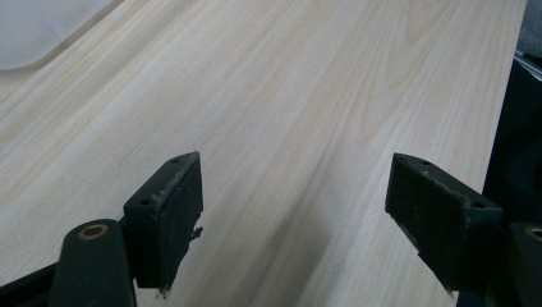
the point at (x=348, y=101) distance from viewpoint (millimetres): 157
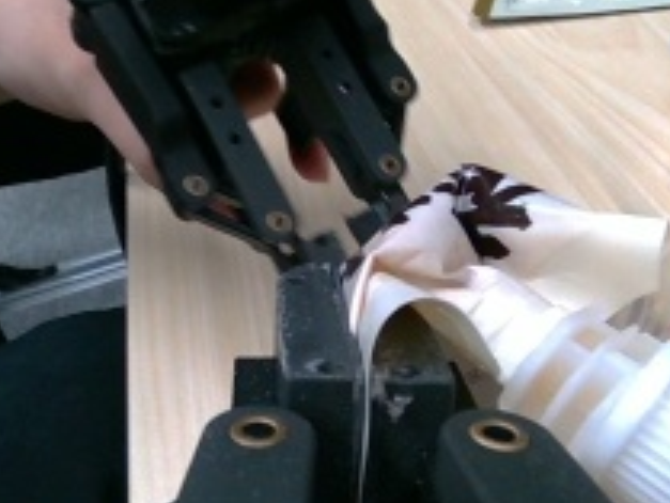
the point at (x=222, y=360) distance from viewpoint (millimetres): 260
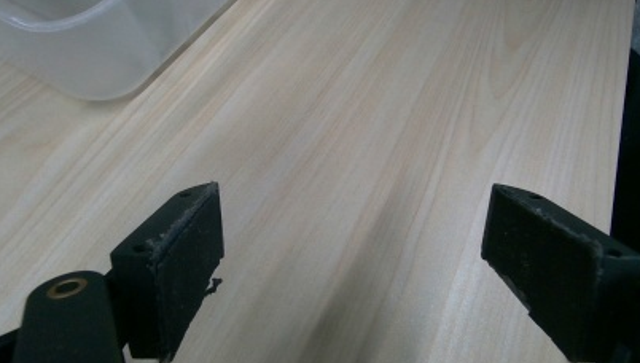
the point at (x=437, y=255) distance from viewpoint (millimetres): 146
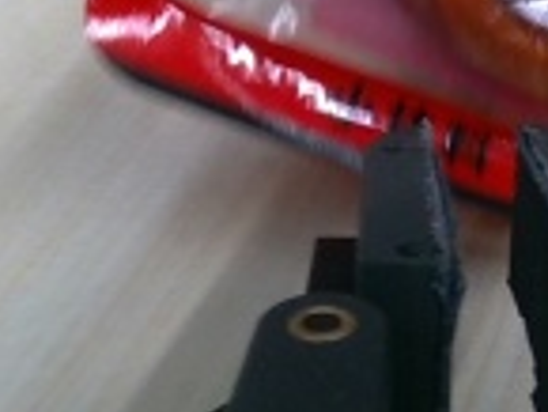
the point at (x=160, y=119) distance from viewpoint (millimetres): 139
